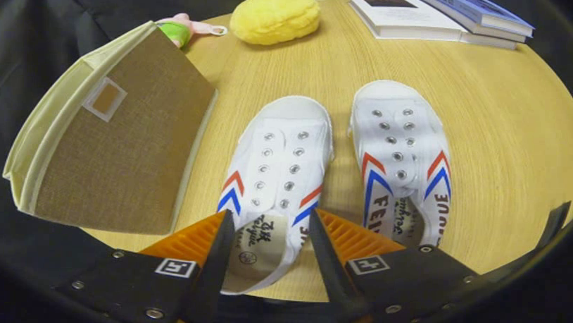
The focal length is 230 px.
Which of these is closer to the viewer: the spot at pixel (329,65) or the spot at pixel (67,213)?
The spot at pixel (67,213).

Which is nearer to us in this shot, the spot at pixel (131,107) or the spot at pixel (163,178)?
The spot at pixel (131,107).

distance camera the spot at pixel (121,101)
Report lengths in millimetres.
136 mm.

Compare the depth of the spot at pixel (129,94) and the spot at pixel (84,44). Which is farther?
The spot at pixel (84,44).

